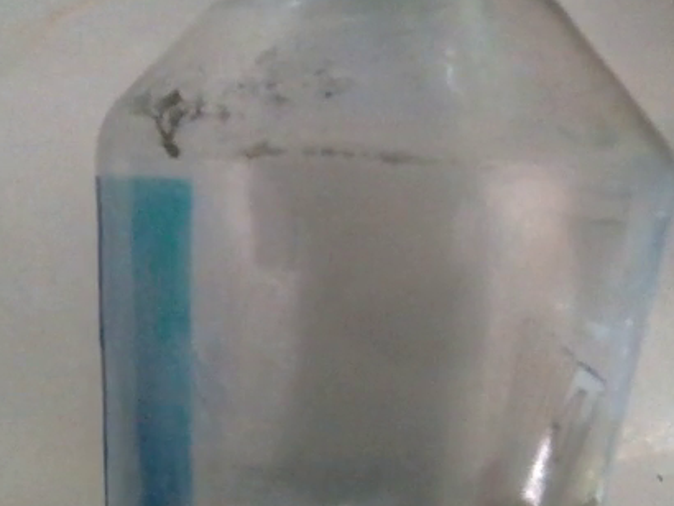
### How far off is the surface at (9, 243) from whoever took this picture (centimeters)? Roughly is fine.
Roughly 10 centimeters from the viewpoint.

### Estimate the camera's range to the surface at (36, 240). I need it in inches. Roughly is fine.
Close to 4 inches.

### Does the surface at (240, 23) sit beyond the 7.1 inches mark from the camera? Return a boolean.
false

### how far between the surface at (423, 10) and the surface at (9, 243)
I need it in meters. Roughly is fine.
It comes to 0.08 meters.

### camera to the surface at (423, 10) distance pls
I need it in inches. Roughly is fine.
About 4 inches.

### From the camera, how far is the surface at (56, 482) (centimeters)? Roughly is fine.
It's roughly 11 centimeters from the lens.

